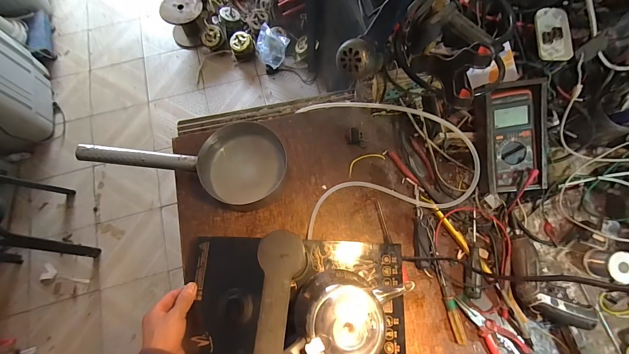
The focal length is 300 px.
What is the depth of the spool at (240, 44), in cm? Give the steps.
Endpoints: (242, 31), (242, 60)
True size ≈ 16.4 cm
Apparent size = 60 - 31 = 29 px
Depth = focal length × true size / apparent size = 300 × 16.4 / 29 = 169.7 cm
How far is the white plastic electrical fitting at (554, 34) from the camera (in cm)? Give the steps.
Endpoints: (550, 7), (557, 61)
True size ≈ 11.0 cm
Apparent size = √((557 - 550)² + (61 - 7)²) = 54 px
Depth = focal length × true size / apparent size = 300 × 11.0 / 54 = 61.1 cm
